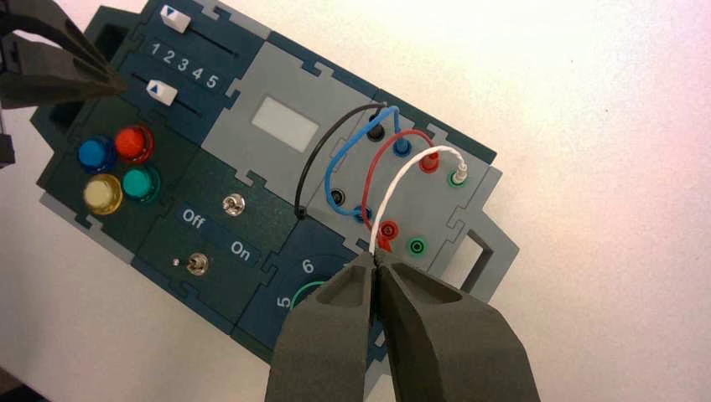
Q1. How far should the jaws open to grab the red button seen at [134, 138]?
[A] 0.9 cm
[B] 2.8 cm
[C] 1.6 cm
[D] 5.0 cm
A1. B

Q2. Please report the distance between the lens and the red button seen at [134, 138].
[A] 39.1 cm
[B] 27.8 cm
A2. B

